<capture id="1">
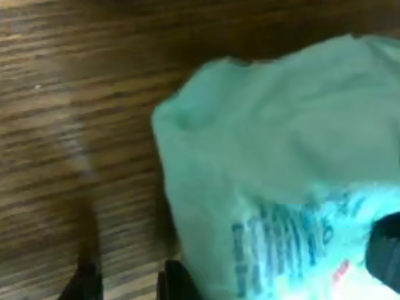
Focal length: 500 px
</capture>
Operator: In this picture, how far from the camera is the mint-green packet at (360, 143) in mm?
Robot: Approximately 73 mm.
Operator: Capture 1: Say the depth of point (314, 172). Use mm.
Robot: Approximately 73 mm.
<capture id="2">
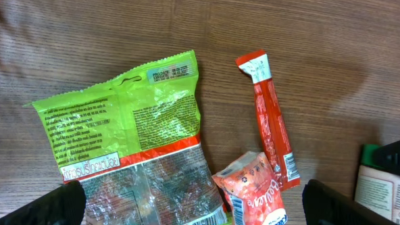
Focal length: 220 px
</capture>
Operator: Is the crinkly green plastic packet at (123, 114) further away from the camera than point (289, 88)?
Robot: No.
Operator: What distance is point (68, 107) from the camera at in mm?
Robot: Approximately 180 mm.
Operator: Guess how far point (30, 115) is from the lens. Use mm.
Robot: Approximately 196 mm.
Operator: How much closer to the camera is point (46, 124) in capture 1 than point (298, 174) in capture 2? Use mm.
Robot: 170 mm.
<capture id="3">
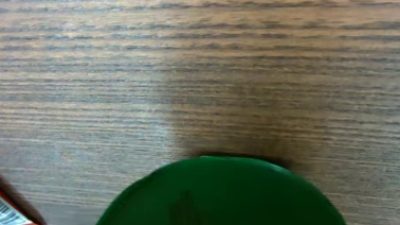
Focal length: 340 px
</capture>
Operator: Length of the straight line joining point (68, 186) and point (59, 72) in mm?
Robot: Approximately 52 mm.
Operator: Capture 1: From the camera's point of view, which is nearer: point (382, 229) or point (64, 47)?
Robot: Point (64, 47).
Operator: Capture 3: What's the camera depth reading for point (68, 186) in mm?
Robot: Approximately 141 mm.
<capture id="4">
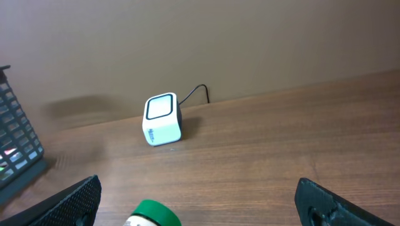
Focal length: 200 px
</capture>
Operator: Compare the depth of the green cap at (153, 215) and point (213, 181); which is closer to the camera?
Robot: The green cap at (153, 215).
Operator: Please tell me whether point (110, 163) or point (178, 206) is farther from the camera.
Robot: Point (110, 163).
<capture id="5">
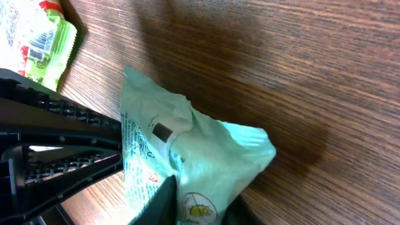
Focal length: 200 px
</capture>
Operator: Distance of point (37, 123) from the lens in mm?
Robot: Approximately 82 mm.
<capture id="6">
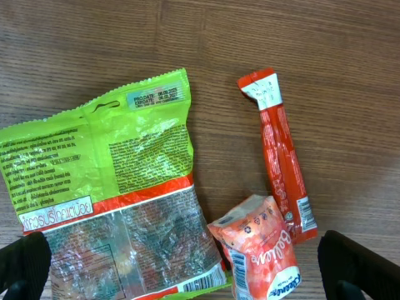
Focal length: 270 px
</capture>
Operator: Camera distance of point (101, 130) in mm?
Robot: Approximately 187 mm.
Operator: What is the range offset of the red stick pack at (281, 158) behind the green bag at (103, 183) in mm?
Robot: Approximately 44 mm.
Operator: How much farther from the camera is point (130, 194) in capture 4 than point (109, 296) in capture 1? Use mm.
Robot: 271 mm.
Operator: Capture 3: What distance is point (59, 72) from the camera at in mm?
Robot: Approximately 112 mm.
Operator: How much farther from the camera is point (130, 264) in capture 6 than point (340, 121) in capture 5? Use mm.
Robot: 118 mm.
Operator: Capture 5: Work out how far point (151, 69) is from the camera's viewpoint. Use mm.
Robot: Approximately 114 mm.
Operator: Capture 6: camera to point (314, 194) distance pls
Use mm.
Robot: Approximately 249 mm.
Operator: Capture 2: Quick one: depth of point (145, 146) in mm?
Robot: Approximately 189 mm.
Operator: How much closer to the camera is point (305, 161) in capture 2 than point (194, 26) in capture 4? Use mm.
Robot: 293 mm.
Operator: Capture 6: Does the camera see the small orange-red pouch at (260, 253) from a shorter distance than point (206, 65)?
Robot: Yes.
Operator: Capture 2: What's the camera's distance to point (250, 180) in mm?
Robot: Approximately 188 mm.
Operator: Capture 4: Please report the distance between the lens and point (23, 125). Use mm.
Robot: Approximately 524 mm.
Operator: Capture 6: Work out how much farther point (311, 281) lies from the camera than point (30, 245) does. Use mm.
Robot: Approximately 168 mm.
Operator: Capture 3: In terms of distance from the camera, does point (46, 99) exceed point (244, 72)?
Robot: Yes.
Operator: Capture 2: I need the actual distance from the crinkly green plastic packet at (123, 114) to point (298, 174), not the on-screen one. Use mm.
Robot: Approximately 195 mm.
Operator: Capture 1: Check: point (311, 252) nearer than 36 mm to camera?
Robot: No.
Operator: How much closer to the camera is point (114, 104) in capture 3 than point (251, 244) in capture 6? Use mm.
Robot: 72 mm.
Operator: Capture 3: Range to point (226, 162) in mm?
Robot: Approximately 94 mm.
